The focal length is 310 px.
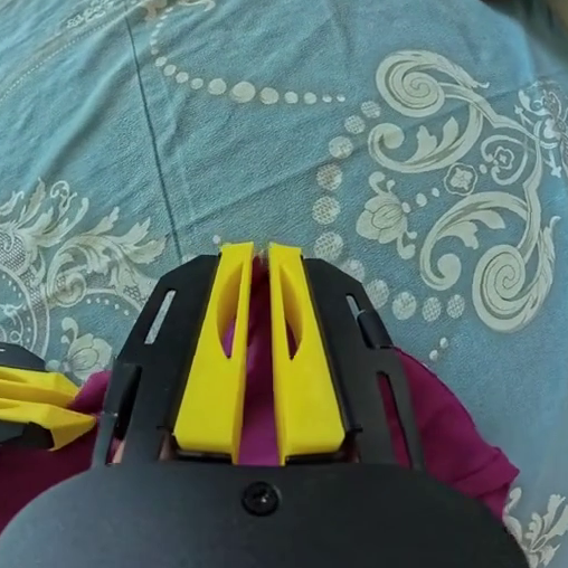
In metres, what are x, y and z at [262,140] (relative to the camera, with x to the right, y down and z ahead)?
(-0.017, -0.124, 0.253)

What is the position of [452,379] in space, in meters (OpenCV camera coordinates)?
(0.147, 0.085, 0.250)

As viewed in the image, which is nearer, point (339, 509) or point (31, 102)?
point (339, 509)

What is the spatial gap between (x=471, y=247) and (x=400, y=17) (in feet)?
0.906

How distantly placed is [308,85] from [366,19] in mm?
129

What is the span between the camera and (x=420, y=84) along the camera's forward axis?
266 millimetres

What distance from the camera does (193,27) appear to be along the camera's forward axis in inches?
10.12

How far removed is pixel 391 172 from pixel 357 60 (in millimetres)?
127

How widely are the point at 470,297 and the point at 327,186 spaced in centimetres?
16.0

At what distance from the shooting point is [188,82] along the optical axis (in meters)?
0.252

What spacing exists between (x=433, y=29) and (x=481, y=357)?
36.1 centimetres

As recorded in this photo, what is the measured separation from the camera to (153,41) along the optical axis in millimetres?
253

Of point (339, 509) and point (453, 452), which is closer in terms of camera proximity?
point (339, 509)

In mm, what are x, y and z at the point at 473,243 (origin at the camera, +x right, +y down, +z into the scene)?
(173, -34, 258)

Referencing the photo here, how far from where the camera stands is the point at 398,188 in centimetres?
25.8

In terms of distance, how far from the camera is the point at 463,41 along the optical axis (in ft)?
0.902

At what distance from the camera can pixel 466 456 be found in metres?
0.221

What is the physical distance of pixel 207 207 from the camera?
247 mm

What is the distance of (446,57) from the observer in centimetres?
27.1

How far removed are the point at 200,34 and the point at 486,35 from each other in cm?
35.9
